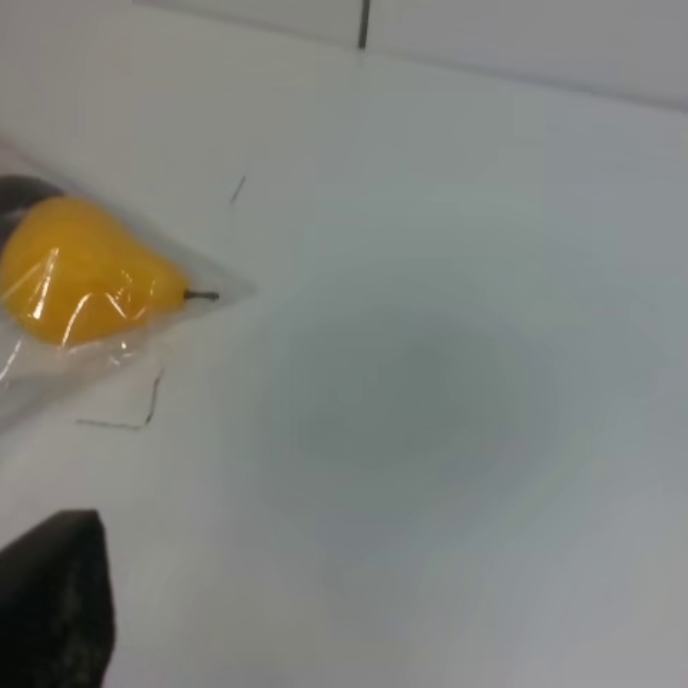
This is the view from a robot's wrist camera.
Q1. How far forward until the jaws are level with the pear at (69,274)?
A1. 35.4 cm

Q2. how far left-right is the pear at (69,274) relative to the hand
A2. 17.3 cm to the left

